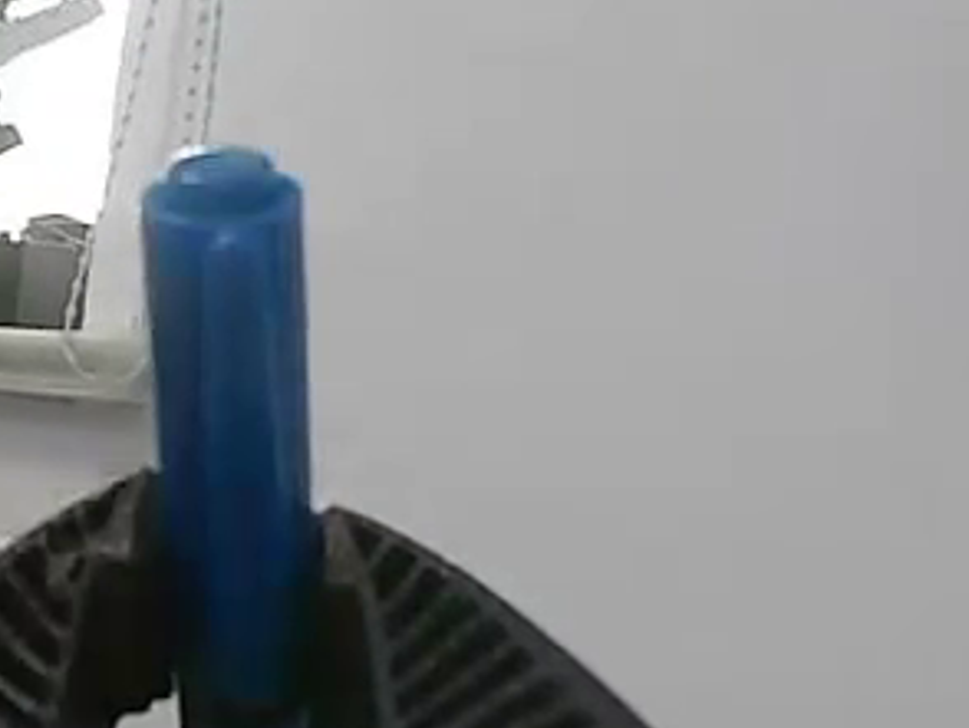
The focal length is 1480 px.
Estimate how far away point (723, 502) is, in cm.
50.6
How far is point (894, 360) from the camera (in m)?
0.479
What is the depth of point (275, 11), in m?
0.692
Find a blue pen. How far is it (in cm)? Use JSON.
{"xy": [225, 209], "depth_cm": 11.3}
